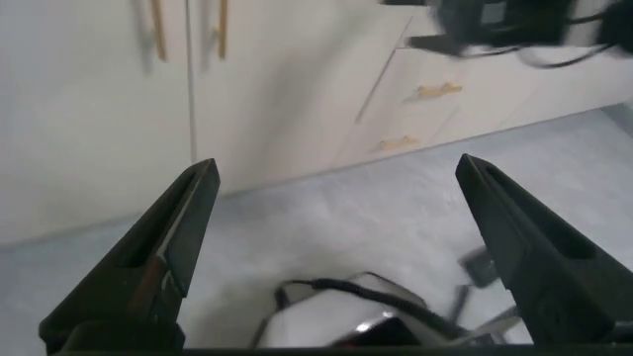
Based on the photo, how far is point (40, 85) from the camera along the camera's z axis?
0.407 meters

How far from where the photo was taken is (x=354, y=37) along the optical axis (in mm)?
574

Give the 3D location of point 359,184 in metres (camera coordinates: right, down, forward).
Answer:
(0.148, 0.008, 1.118)

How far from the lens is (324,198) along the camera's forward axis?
1.046 meters

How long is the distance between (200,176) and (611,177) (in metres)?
2.150

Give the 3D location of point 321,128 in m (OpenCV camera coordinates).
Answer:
(0.013, -0.129, 0.775)

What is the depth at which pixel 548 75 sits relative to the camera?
1.095 meters

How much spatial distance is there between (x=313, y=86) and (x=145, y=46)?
0.306 metres

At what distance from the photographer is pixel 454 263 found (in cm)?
105.6

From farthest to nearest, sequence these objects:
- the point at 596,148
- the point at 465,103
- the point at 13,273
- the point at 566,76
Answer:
the point at 596,148 → the point at 566,76 → the point at 465,103 → the point at 13,273

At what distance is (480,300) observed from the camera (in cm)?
100.4

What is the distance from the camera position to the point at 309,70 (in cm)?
59.6

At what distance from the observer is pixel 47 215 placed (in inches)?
24.14

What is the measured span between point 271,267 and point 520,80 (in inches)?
38.60

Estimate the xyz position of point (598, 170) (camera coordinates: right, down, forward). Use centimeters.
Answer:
(143.6, -5.8, 162.6)

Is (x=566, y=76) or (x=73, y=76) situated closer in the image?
(x=73, y=76)

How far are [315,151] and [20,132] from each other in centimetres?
58.1

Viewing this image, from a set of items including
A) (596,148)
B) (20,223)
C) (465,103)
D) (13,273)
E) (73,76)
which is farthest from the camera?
(596,148)

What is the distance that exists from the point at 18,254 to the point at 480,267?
123.6 cm

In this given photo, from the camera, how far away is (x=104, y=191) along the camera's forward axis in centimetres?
62.8

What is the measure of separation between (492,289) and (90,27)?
1.193 metres

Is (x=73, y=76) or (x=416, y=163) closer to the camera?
(x=73, y=76)

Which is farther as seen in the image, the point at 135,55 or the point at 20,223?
the point at 20,223
